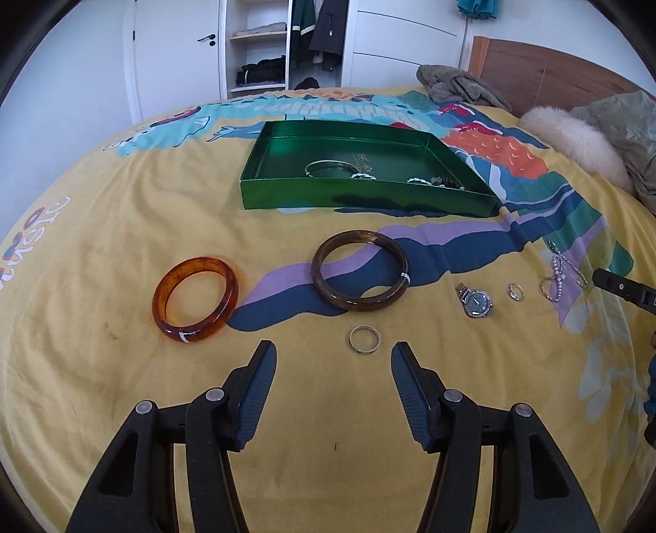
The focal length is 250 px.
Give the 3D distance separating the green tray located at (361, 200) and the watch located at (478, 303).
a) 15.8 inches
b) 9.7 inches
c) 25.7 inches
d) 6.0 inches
d
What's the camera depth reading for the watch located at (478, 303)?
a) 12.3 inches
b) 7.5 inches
b
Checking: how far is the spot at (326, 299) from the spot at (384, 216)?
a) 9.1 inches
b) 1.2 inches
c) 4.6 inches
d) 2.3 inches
c
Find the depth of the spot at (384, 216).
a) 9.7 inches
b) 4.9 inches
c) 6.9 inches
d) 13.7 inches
a
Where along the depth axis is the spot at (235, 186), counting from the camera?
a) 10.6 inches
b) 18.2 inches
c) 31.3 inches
a
